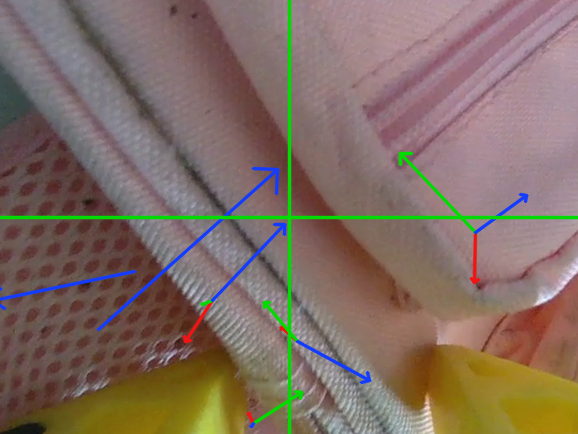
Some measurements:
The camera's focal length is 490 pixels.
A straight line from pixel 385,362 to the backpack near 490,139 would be 4.4 cm long.
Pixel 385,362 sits 8.5 cm from the camera.
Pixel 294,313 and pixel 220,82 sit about 3.6 cm from each other.
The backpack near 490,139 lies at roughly 8.5 cm from the camera.
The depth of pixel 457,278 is 7.8 cm.
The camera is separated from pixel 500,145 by 8.6 cm.
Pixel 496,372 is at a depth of 7.6 cm.
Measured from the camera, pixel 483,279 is 8.1 cm away.
